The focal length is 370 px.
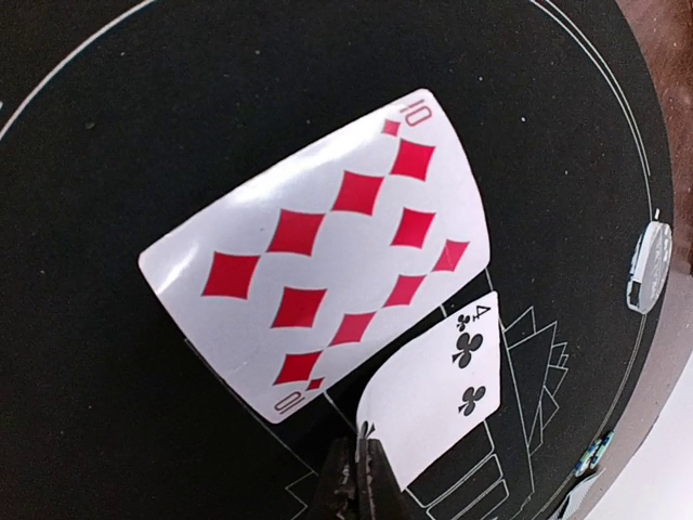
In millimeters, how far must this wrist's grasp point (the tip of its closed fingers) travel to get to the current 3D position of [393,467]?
42

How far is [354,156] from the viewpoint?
0.087 m

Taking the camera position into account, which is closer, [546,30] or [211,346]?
[211,346]

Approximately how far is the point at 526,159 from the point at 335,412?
10.5 cm

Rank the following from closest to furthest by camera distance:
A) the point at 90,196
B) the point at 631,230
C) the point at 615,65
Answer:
the point at 90,196
the point at 615,65
the point at 631,230

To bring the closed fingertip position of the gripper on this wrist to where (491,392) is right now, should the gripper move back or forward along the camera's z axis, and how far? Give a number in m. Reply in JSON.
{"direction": "forward", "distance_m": 0.046}

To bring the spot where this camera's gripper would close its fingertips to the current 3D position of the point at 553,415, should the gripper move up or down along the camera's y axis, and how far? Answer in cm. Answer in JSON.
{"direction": "down", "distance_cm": 3.7}

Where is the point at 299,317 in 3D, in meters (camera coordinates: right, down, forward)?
(-0.013, 0.015, 0.090)

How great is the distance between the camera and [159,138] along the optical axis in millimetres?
68

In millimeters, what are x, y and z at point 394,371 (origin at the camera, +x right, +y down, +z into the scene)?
(13, 36, 110)

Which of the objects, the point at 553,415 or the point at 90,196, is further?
the point at 553,415

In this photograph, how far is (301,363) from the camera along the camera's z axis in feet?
0.309

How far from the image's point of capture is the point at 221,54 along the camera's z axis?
6.9 cm

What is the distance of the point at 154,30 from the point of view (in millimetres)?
61

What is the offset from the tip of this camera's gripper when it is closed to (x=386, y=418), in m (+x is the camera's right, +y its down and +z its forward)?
(0.010, -0.001, 0.022)

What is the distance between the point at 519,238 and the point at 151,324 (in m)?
0.118

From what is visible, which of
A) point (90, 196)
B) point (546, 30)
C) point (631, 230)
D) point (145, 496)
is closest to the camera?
point (90, 196)

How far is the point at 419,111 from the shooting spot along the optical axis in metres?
0.092

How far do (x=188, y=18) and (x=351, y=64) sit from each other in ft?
0.132

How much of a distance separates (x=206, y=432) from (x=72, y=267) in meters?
0.057

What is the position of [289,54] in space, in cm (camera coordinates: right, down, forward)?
(-1.4, -4.6, 7.5)

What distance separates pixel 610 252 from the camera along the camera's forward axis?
0.522ft

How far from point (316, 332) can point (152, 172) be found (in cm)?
5.6

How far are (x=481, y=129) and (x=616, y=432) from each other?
0.365 meters

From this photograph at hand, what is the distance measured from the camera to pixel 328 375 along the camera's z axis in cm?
10.0

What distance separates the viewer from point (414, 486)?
0.445 ft

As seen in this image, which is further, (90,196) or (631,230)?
(631,230)
